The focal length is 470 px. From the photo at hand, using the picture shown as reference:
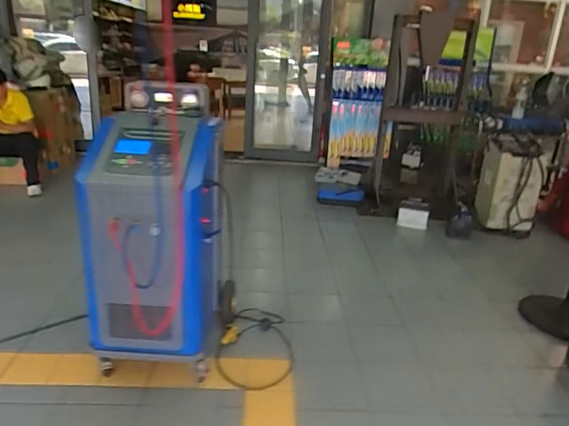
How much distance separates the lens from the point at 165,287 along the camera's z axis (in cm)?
164.9

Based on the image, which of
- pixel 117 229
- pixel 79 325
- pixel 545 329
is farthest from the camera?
pixel 545 329

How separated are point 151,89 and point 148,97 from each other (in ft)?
0.11

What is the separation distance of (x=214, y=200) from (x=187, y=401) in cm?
77.3

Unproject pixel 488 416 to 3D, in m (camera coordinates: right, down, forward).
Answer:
(0.775, 0.775, 1.779)

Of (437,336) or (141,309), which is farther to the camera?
(437,336)

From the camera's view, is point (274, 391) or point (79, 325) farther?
point (79, 325)

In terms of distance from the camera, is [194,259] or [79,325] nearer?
[194,259]

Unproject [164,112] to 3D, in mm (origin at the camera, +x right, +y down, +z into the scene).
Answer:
(-451, -376, 1756)

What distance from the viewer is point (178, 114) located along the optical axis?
177.2cm

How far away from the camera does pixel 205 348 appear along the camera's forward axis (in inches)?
76.84

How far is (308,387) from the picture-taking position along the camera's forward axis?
1897 mm

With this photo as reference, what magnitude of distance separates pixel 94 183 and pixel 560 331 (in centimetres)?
221.4

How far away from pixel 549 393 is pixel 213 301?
1.47 m

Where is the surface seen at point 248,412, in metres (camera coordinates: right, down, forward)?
(-0.133, 0.746, 1.751)

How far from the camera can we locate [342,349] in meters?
2.13

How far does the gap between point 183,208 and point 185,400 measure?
750 millimetres

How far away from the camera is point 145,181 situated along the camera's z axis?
1571 mm

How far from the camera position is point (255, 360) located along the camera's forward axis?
2005 millimetres

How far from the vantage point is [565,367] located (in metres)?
2.13

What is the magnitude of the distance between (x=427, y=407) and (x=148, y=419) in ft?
3.48

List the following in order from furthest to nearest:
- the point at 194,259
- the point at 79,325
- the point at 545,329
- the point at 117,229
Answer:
the point at 545,329, the point at 79,325, the point at 194,259, the point at 117,229

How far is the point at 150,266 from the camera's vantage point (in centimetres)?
163.4
